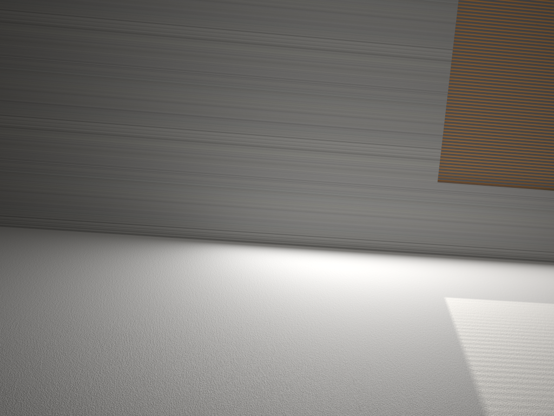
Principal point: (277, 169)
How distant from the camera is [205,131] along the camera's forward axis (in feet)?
13.6

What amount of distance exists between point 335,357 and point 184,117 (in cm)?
251

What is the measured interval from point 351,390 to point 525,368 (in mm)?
961

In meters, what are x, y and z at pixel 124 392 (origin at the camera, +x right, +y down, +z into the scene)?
(-0.60, 0.88, 1.90)

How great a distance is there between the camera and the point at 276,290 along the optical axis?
3.16 meters

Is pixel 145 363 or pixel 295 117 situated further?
pixel 295 117

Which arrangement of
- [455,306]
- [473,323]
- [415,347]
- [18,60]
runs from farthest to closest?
[18,60] → [455,306] → [473,323] → [415,347]

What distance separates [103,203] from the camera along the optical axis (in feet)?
13.7

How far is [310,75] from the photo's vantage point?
13.6ft

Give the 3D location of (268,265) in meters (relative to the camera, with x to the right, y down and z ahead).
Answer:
(-0.06, 0.73, 3.66)

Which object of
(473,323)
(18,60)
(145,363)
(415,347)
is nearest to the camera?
(145,363)

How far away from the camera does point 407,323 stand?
9.13ft

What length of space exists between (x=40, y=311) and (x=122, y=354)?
2.23 feet

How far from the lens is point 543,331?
2.83 metres

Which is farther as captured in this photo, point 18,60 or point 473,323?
point 18,60

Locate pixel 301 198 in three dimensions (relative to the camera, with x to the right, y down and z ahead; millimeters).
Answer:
(219, 256, 4253)

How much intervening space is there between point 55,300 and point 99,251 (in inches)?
38.8

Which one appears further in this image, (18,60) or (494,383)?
(18,60)

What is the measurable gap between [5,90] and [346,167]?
299 centimetres

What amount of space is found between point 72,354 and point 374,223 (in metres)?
2.83

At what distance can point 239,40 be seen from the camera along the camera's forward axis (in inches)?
160

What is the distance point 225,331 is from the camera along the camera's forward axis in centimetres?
250

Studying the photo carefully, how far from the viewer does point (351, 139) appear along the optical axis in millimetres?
4213
